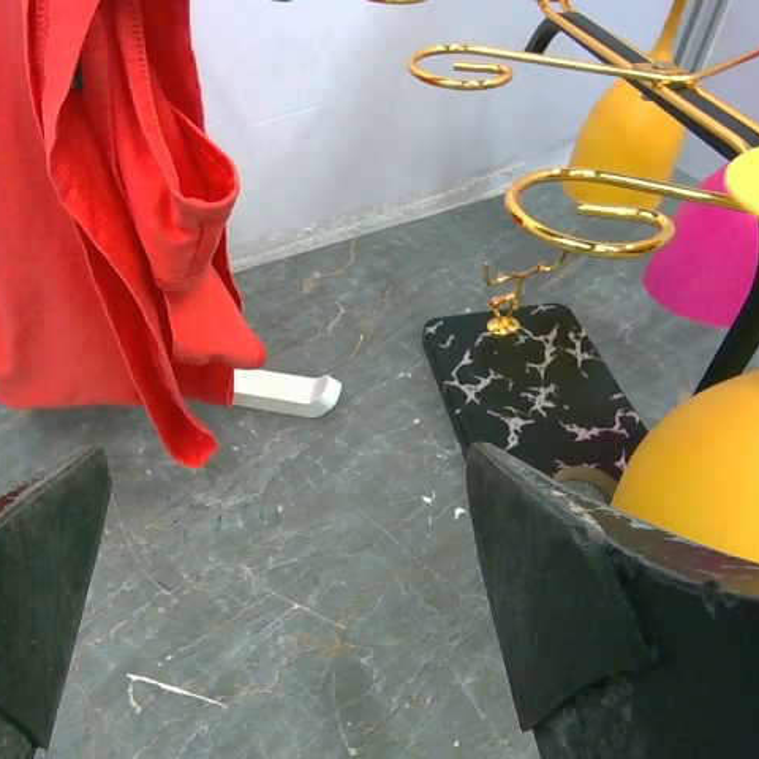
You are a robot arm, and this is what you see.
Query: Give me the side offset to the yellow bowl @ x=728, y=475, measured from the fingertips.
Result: 13.6 centimetres right
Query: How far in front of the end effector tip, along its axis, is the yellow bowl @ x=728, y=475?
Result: about 1.6 centimetres
